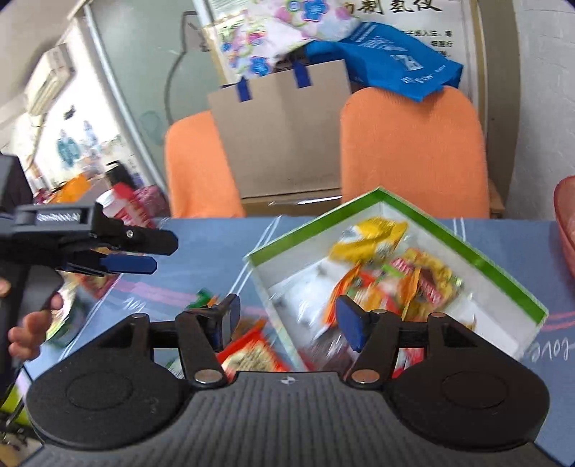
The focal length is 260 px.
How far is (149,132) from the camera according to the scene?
1.173 meters

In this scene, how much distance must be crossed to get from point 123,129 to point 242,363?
1468 mm

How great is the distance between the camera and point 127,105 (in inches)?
42.83

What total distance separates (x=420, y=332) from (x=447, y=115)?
586 millimetres

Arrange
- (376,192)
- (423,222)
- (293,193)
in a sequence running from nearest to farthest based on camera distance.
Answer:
1. (423,222)
2. (376,192)
3. (293,193)

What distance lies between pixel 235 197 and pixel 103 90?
1065mm

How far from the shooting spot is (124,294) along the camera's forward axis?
42.1 centimetres

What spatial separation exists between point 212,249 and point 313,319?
25.5cm

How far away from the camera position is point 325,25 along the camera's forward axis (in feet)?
1.851

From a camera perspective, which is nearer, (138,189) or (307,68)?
(307,68)

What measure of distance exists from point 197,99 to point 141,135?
452 millimetres

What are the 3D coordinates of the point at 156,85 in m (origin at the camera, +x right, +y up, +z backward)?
(-0.617, 0.672, -0.984)

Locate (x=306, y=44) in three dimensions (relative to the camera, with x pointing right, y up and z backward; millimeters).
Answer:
(41, 483, -565)

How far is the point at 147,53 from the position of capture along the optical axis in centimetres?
87.0

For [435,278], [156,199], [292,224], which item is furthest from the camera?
[156,199]

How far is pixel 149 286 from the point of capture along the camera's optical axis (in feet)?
1.378

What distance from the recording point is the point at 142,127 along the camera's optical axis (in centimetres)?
116.2

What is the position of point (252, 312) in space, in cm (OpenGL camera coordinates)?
(-4.9, -10.7, -33.4)

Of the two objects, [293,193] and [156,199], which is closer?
[293,193]

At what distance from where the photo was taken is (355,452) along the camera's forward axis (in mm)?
34

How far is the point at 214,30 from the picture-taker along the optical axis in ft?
2.398

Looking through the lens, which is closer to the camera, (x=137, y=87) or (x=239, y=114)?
(x=239, y=114)

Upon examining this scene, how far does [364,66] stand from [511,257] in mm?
493
